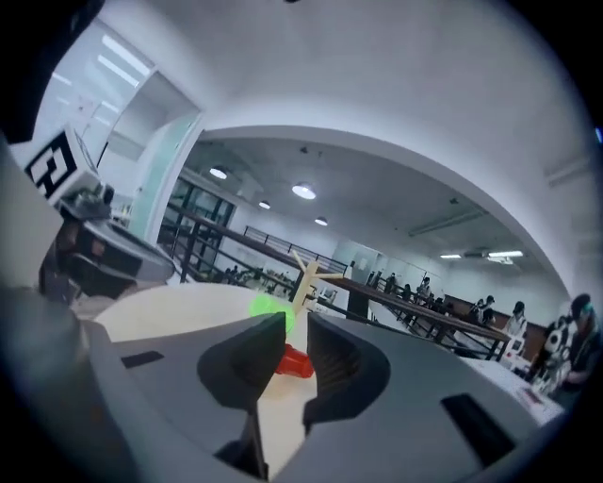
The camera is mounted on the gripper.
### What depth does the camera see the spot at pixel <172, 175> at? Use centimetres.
About 138.2 centimetres.

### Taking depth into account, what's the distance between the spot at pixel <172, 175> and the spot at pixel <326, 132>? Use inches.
About 74.8 inches.

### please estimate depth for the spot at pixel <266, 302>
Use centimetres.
About 24.5 centimetres.

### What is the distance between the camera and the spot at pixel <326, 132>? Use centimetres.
About 108.0 centimetres.

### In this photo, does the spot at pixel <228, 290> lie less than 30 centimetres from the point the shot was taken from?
No.

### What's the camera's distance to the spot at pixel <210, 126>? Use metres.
About 1.478 metres.

